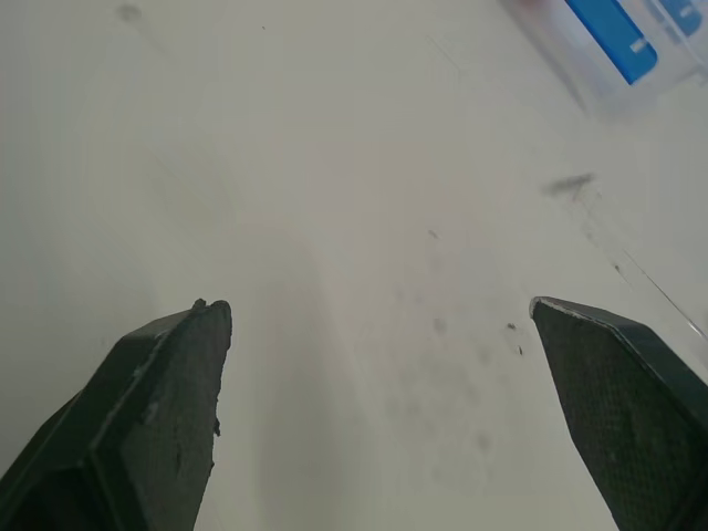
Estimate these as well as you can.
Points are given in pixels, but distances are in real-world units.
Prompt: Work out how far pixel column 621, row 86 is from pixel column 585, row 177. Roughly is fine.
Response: 0.10 m

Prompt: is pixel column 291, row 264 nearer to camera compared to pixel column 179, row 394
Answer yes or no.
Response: no

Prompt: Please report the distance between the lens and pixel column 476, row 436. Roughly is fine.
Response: 0.15 m

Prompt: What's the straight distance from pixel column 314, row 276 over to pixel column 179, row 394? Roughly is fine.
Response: 0.08 m

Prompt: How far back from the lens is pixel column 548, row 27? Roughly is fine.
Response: 0.28 m

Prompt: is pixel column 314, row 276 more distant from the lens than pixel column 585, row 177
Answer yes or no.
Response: no

